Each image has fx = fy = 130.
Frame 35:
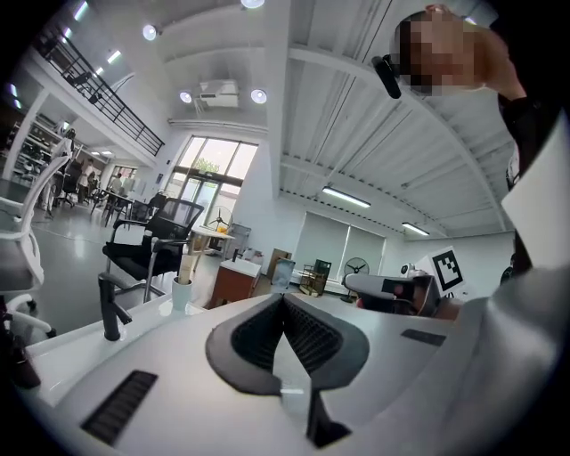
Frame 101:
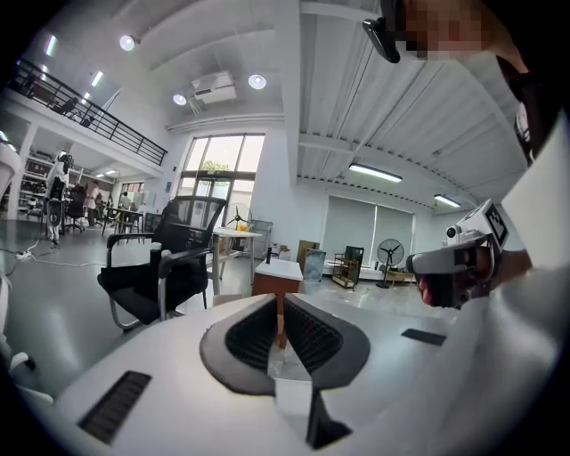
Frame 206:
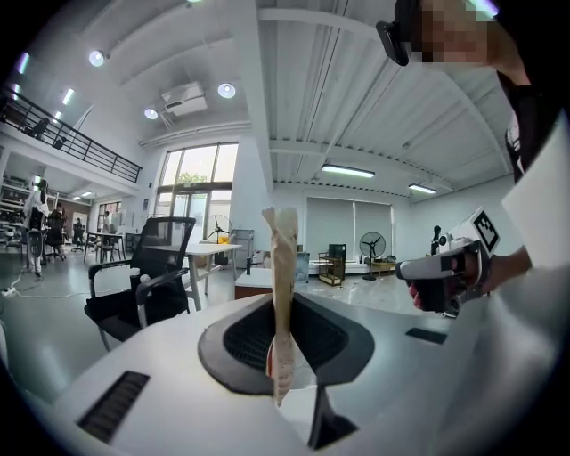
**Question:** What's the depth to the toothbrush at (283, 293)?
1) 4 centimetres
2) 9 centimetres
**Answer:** 2

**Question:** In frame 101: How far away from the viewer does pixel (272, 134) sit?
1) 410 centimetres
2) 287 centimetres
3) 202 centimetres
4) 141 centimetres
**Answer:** 1

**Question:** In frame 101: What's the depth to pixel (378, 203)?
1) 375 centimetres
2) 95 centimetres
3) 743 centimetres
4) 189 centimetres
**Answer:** 1

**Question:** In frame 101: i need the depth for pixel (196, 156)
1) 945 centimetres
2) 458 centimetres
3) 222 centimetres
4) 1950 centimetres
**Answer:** 2

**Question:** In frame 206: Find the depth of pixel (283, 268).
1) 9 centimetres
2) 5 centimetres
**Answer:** 1

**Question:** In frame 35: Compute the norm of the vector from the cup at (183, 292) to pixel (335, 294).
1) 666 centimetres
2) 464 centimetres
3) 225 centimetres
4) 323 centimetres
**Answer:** 2

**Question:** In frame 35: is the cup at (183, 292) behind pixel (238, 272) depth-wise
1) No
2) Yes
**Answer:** 1

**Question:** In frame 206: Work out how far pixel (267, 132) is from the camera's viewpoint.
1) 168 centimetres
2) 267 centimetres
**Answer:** 1

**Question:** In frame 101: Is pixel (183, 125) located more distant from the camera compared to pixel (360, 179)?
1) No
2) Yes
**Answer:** 2

